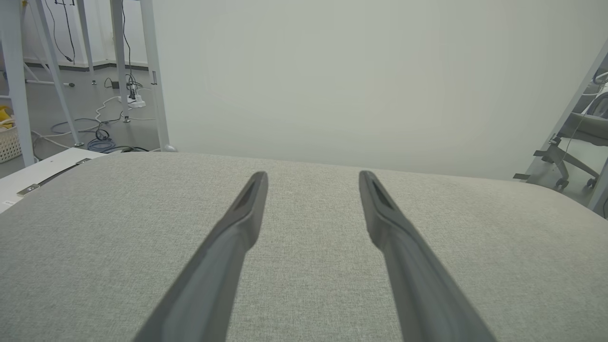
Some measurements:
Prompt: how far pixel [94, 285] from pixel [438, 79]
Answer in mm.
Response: It's about 767 mm.

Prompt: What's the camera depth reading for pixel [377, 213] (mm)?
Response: Around 84 mm.

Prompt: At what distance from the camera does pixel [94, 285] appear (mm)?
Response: Its depth is about 203 mm.

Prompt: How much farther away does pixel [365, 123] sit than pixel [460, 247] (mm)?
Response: It's 371 mm farther away.

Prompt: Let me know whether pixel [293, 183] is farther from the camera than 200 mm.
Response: Yes.

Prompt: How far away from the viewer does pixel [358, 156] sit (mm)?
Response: Somewhere near 724 mm.

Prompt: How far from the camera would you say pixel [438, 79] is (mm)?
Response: Roughly 614 mm from the viewpoint.

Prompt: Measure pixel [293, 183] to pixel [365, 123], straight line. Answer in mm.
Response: roughly 376 mm

